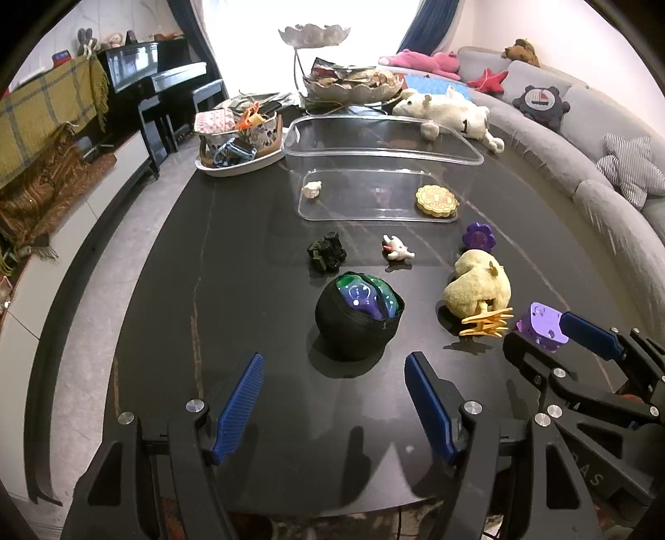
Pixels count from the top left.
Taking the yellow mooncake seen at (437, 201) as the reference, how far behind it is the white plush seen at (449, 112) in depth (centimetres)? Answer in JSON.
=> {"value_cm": 19.3}
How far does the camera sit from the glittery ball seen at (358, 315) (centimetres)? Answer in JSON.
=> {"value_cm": 16.3}
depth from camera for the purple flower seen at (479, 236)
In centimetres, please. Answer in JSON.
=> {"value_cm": 25.2}
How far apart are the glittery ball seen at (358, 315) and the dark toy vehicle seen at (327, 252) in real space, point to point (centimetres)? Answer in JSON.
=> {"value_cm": 9.8}
